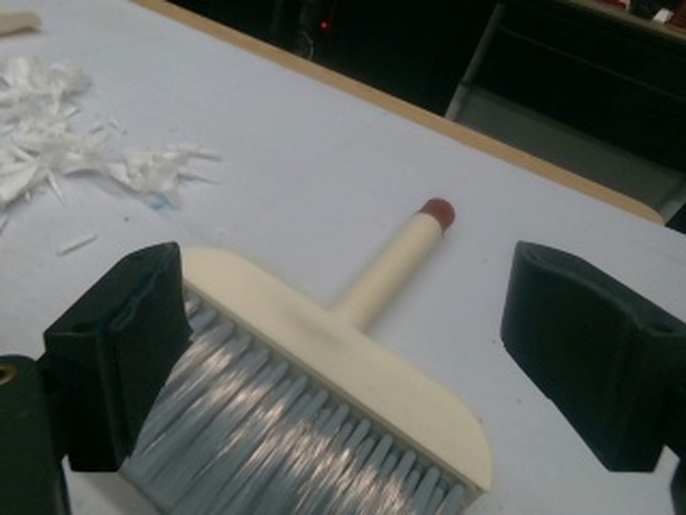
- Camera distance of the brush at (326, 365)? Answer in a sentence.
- In this image, the depth of the brush at (326, 365) is roughly 7.3 inches.
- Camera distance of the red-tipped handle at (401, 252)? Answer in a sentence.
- In this image, the depth of the red-tipped handle at (401, 252) is roughly 10.8 inches.
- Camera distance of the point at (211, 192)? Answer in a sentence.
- In this image, the depth of the point at (211, 192) is roughly 11.3 inches.
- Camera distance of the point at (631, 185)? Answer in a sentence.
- In this image, the depth of the point at (631, 185) is roughly 61.1 inches.
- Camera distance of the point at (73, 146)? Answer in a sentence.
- In this image, the depth of the point at (73, 146) is roughly 10.9 inches.
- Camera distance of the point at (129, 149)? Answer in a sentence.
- In this image, the depth of the point at (129, 149) is roughly 11.7 inches.
